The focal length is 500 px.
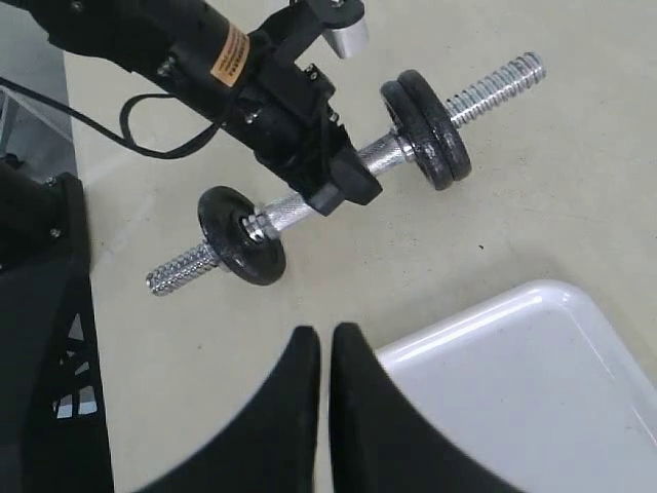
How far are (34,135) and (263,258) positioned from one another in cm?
137.9

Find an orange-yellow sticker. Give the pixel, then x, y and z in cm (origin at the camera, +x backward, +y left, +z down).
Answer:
(232, 55), at (-28.2, 5.3, -9.4)

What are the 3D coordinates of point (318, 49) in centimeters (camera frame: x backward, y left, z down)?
(-57.3, 1.0, -19.8)

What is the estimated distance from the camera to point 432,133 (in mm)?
310

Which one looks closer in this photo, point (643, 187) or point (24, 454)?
point (643, 187)

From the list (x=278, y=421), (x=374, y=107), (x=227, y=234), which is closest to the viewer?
(x=278, y=421)

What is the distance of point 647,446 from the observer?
0.307 metres

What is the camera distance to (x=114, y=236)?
0.532 m

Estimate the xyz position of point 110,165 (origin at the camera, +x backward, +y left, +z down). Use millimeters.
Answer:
(-589, 251, -69)

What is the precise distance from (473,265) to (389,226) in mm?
78

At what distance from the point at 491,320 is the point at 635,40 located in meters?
0.288

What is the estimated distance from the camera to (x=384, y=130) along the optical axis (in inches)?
19.24

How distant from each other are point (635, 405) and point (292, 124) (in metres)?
0.276

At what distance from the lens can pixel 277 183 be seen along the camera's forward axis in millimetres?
499

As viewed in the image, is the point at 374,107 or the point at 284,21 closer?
the point at 284,21

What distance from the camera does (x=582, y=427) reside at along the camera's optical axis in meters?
0.323

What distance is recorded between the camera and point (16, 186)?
17.43 inches

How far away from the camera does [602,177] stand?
0.397 meters
